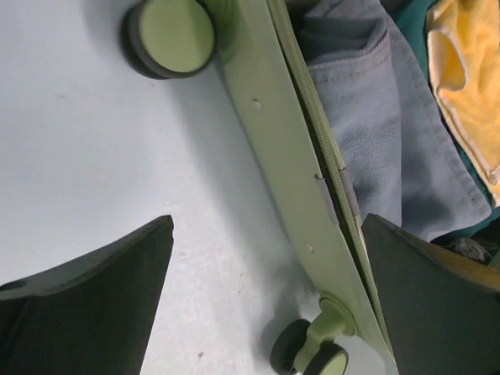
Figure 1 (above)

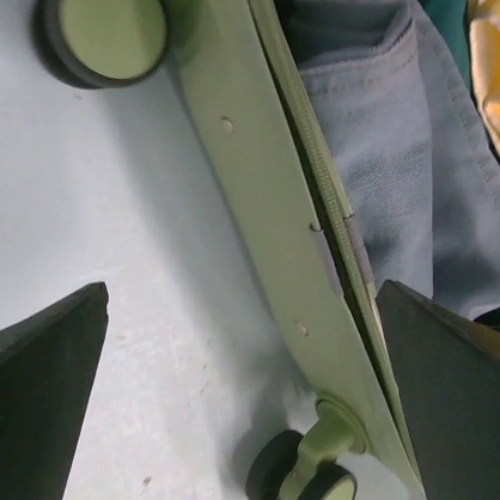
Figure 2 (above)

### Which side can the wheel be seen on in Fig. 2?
left

